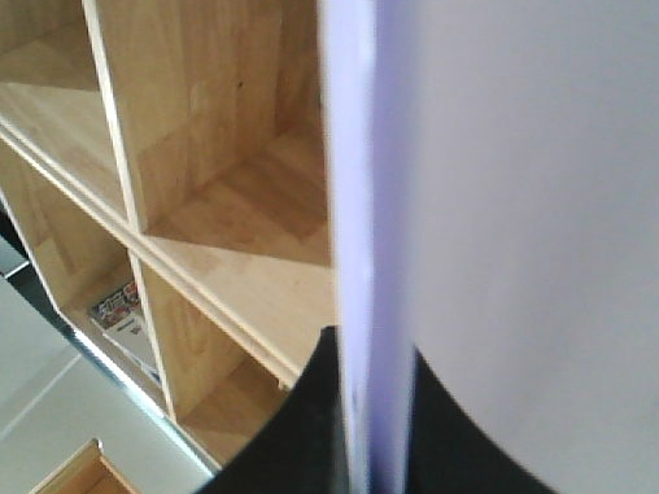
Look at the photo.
**Question:** Say the depth of pixel <118, 485>.
**Answer:** It's about 1.856m away.

**Question:** How far does pixel <35, 147> lie from the point of view of this shot?
**Answer:** It's 0.733m away.

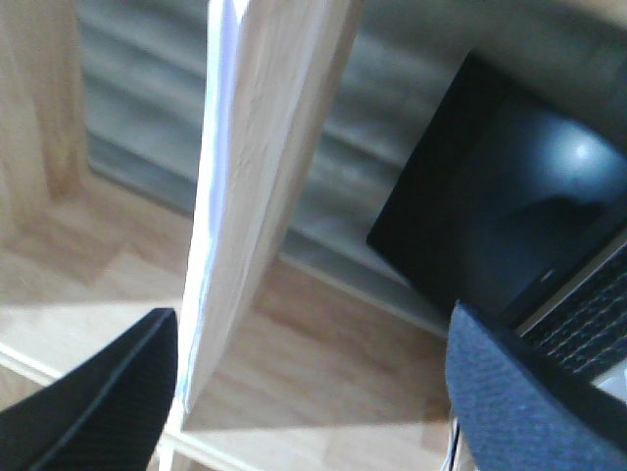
**Question:** Say the depth of pixel <150, 275>.
**Answer:** It's about 0.671m away.

**Question:** How far does pixel <44, 292> lie from the point of view of this shot?
**Answer:** It's 0.611m away.

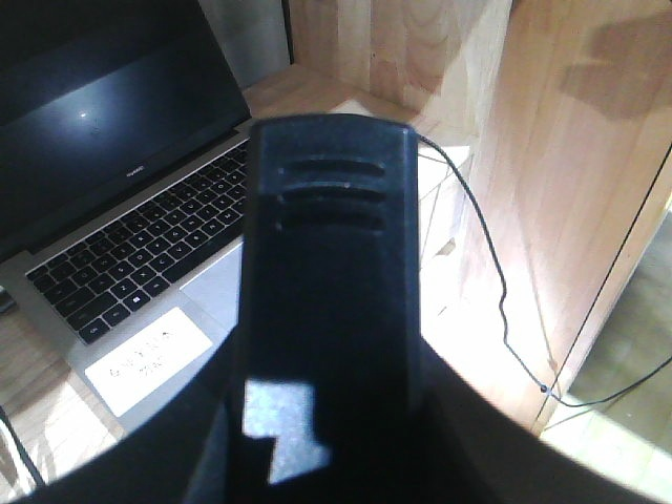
**Question:** Say the depth of pixel <453, 49>.
**Answer:** It's about 0.533m away.

**Question:** How far does pixel <567, 400> lie from the point of view of this shot?
**Answer:** It's 1.147m away.

